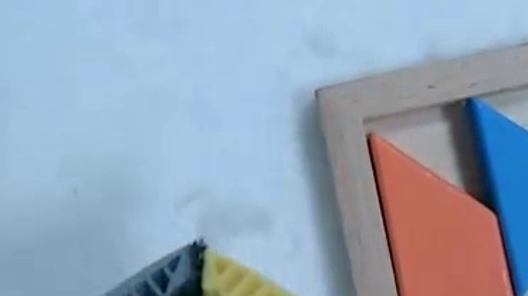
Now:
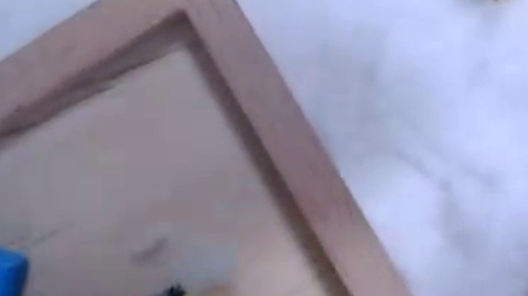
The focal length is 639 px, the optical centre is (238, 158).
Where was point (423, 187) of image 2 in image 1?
out of view
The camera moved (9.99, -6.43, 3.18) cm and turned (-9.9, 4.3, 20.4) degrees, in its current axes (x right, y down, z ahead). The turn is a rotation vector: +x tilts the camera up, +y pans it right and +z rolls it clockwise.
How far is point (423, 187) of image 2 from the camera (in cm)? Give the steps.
Match in image 1: out of view, so can't triangulate
Estimated depth ≈ 13.2 cm
